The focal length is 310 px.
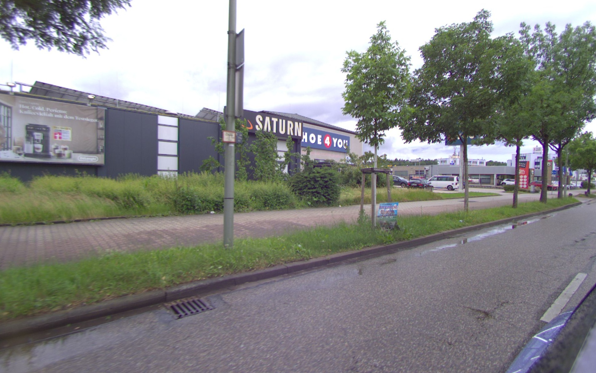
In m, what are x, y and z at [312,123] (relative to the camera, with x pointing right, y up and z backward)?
(2.50, 10.71, -54.82)

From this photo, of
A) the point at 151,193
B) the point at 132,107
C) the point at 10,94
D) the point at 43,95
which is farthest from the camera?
the point at 132,107

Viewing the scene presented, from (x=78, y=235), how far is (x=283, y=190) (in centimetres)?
829

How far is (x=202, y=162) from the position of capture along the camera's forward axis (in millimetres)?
22516

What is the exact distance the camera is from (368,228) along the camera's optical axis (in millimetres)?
7554

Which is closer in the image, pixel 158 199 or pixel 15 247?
pixel 15 247

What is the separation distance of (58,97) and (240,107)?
65.5ft

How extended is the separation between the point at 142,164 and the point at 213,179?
8675 millimetres

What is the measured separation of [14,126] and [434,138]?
20.3 metres

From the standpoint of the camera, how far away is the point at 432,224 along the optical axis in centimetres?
934

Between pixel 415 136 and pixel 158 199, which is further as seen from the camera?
pixel 415 136

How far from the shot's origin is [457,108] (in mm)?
11105

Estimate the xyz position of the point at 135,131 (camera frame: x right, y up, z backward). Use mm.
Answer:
(-10286, 3335, -19489)

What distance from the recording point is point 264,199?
13.3 metres

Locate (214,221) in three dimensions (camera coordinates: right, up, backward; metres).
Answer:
(-2.52, -1.02, -9.42)

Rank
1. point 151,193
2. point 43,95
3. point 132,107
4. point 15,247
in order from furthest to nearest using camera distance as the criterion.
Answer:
point 132,107, point 43,95, point 151,193, point 15,247

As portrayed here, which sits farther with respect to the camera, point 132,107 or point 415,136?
point 132,107

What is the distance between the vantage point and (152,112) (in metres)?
20.1

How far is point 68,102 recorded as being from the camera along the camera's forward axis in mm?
17097

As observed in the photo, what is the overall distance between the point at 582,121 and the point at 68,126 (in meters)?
35.7

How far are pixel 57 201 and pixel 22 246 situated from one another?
11.6ft

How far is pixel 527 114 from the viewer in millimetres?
14583

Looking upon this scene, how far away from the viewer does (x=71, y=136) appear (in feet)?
55.6
